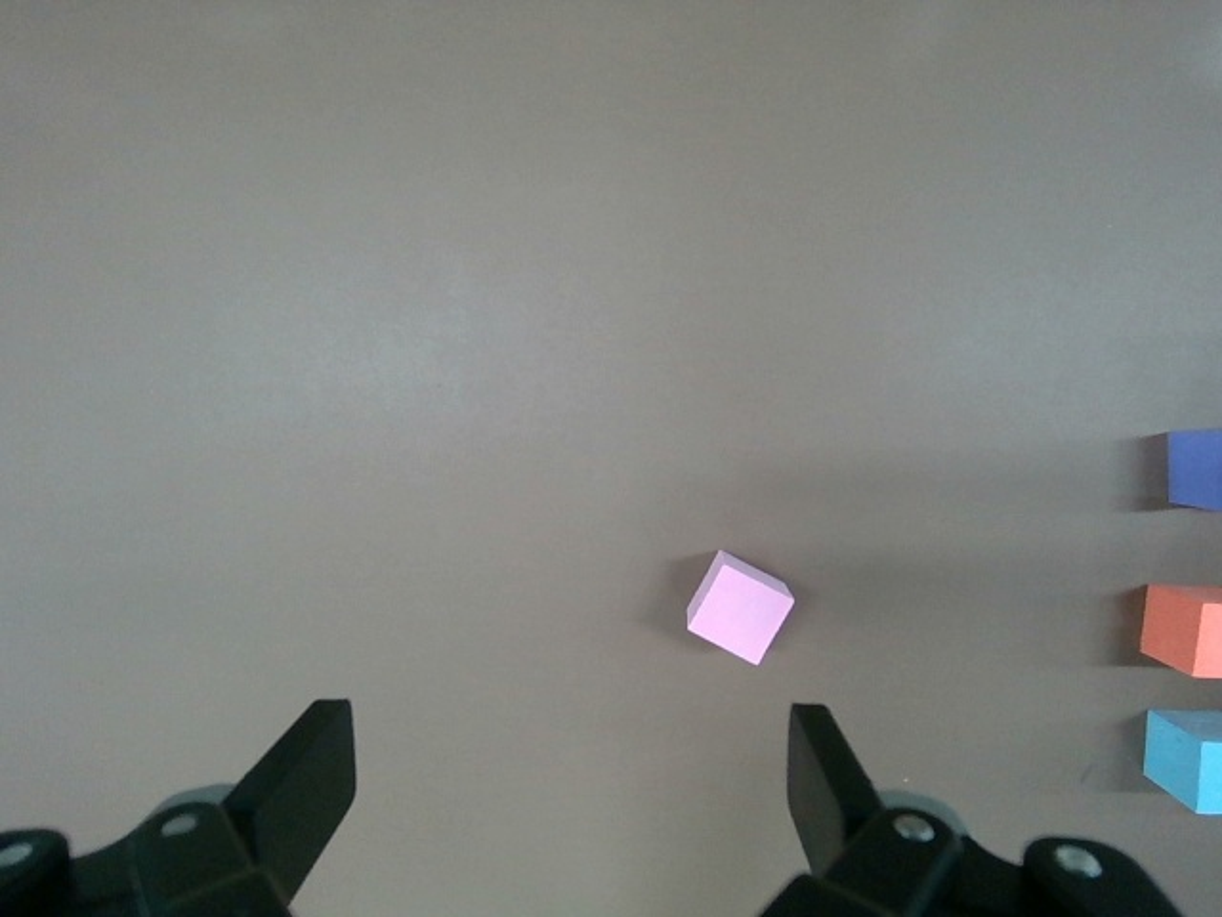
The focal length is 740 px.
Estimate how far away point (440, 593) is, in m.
0.65
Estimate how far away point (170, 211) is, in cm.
63.1
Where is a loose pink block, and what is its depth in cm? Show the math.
Pixel: (741, 606)
Endpoints: (718, 647), (759, 569)
Span in pixels = sqrt((759 - 718)**2 + (647 - 569)**2) = 88 px
Physical span ~ 6.9 cm
Distance from the camera = focal length * physical span / span in pixels = 740 * 6.9 / 88 = 58.0 cm
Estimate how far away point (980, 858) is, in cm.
10.6
